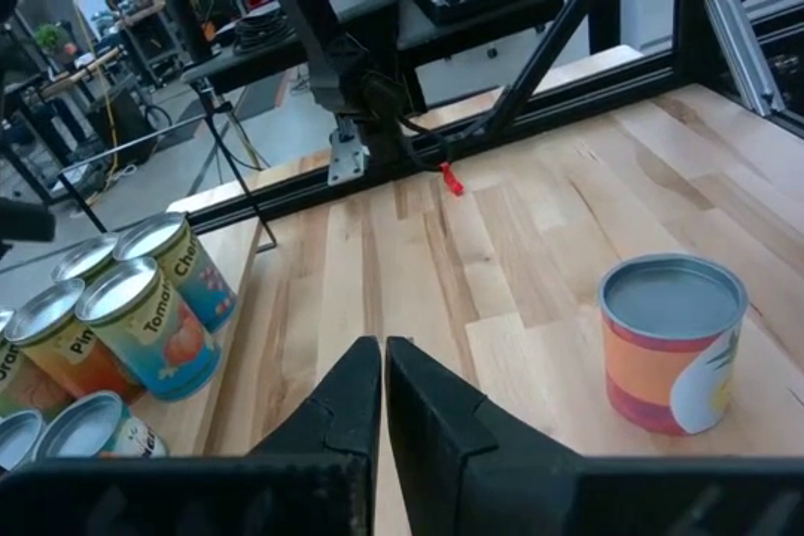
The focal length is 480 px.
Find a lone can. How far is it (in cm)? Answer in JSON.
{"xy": [669, 335], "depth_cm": 24.1}
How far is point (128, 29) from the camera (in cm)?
481.7
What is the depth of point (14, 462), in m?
0.32
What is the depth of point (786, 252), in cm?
33.9
